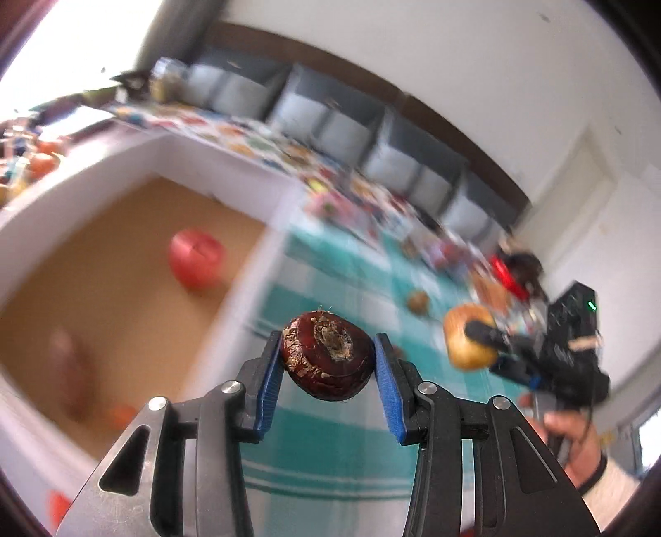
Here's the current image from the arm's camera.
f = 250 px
If I'm looking through this camera, how far away is the dark fruit at (326, 362), in m? A rough figure will do. -> I'd say 0.10 metres.
Straight-line distance, the dark fruit at (326, 362) to the bed at (331, 417), in m? A rough figure will do. -> Somewhere around 0.22 metres.
Tell me the distance from the viewpoint to the box at (124, 264). Report lengths in m. A rough figure will do. -> Approximately 0.25 metres.
Range to the bed at (331, 417), in m? A rough figure will do. -> About 0.27 metres from the camera.
Give me the range from the camera to pixel (305, 464). Report lengths in m. A rough figure will do. -> Maybe 0.21 metres.
Tell me the distance from the viewpoint to pixel (134, 365). Report lengths in m. A rough figure will do. -> Its depth is about 0.19 metres.
I'd like the distance from the camera to pixel (514, 132). Report lengths in m. A rough figure will do. -> Looks like 1.26 metres.
